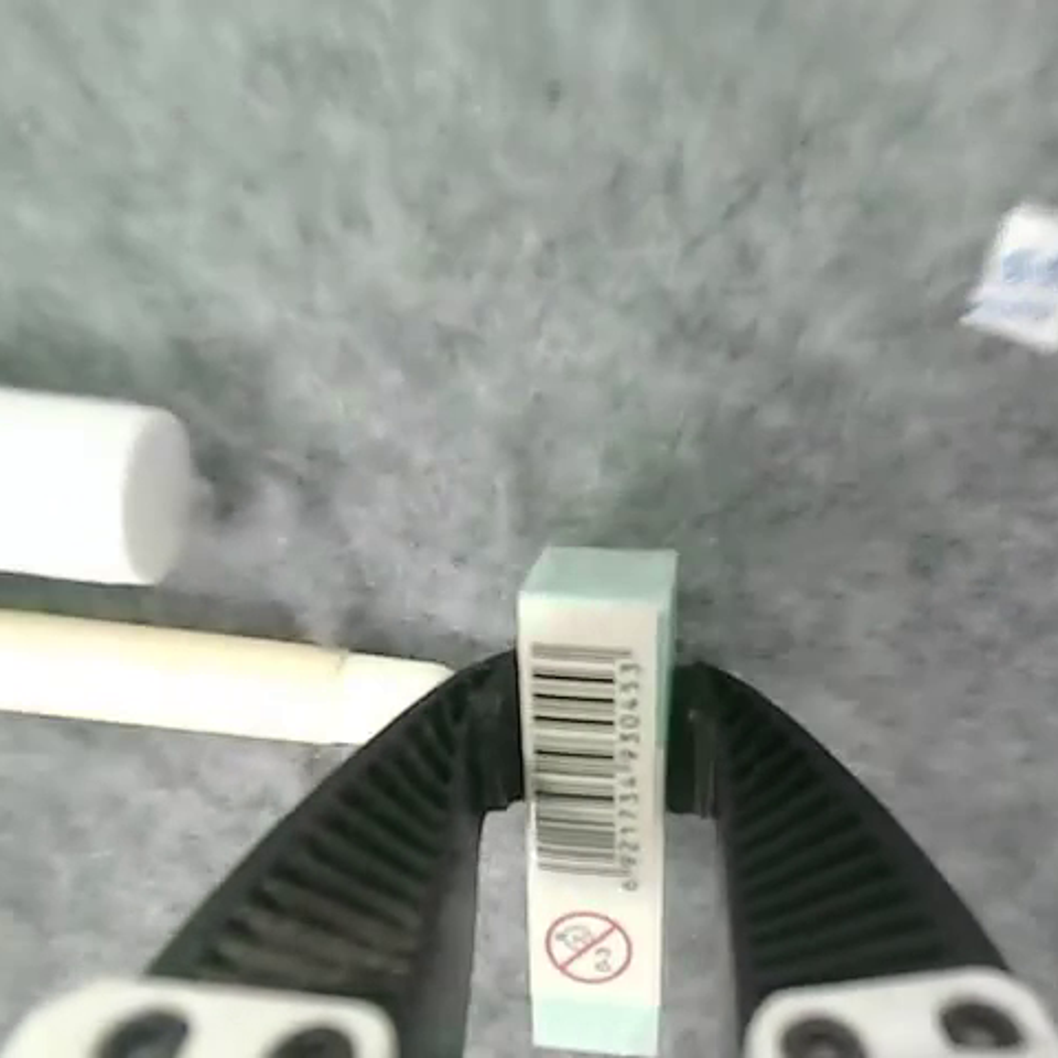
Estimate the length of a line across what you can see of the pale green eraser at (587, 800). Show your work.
Actual size ≈ 1.7 cm
Opposite edges: (526, 798), (664, 803)
Size in pixels = √((664 - 526)² + (803 - 798)²) = 138 px
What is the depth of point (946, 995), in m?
0.08
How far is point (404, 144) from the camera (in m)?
0.12
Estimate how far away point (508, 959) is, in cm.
16.2
